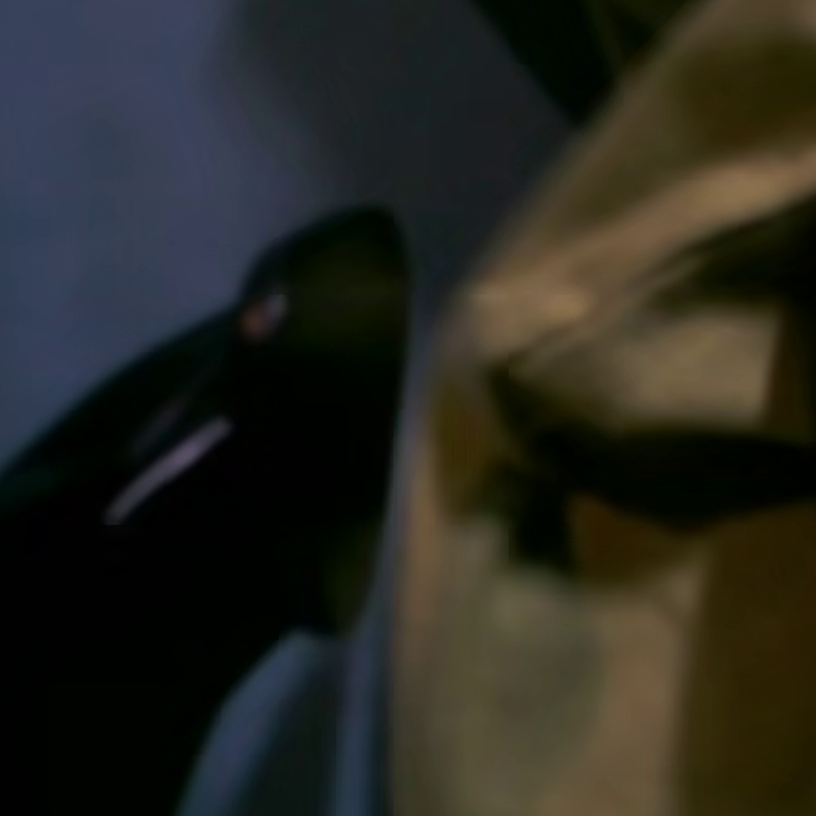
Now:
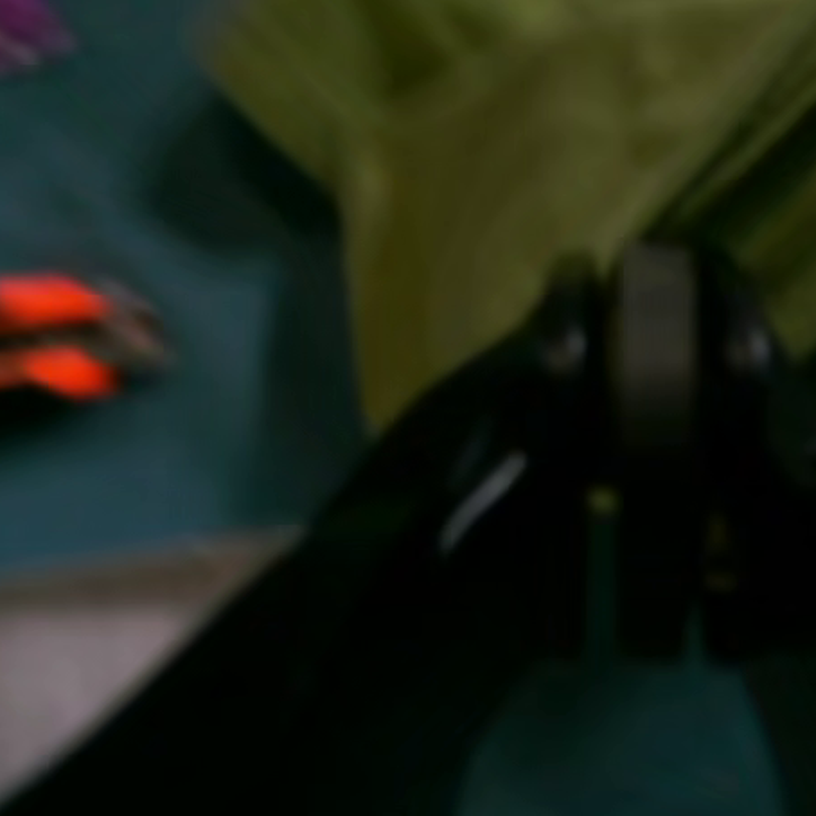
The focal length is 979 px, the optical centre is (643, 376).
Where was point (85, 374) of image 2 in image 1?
out of view
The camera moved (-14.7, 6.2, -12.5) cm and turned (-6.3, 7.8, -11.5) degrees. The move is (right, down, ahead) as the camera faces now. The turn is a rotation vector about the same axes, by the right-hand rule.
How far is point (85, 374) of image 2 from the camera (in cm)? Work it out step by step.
In image 1: out of view, so can't triangulate
Depth by eye ~ 26.0 cm
